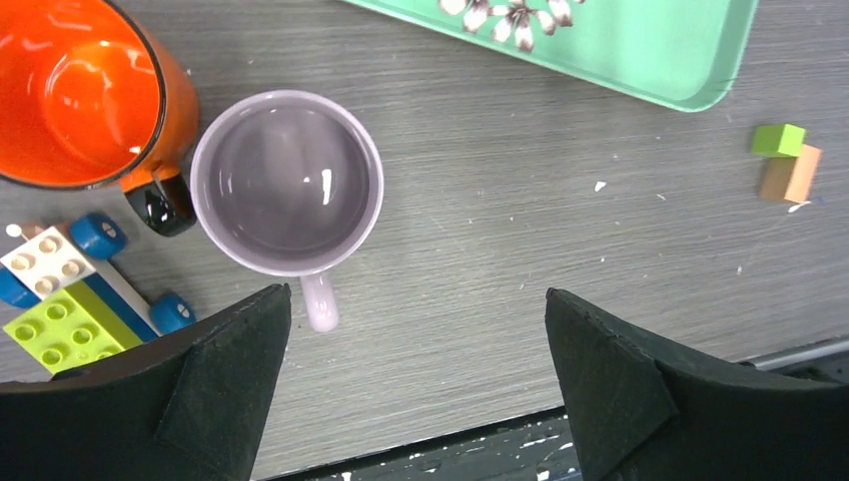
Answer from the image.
- jaw tip to the green tray at x=656, y=49 distance: 322 millimetres
- the tan block at x=788, y=179 left-right relation to gripper: right
- TCP to the green block at x=779, y=139 along tool axis: 224 millimetres
- jaw tip to the toy brick car at x=89, y=318 distance: 176 millimetres
- lateral correction for the green block at x=779, y=139: right
- the orange mug at x=98, y=97 left/right of gripper: left
